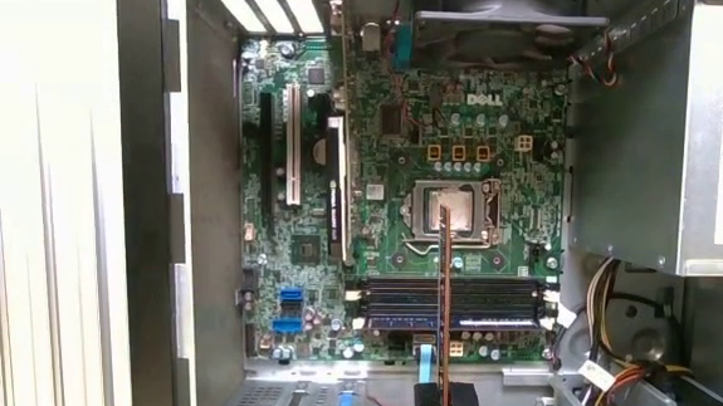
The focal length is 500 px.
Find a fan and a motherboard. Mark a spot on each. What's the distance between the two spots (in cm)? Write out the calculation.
Fan: at (504, 18), depth ≈ 22.8 cm
Motherboard: at (320, 102), depth ≈ 36.4 cm
Difference in the image plane ≈ 10.8 cm
Depth difference = 36.4 - 22.8 = 13.6 cm
Straight-line distance = √(difference in the image plane² + depth difference²) = √(10.8² + 13.6²) = 17.4 cm
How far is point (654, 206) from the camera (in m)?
0.265
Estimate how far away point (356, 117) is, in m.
0.370
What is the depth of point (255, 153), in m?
0.370
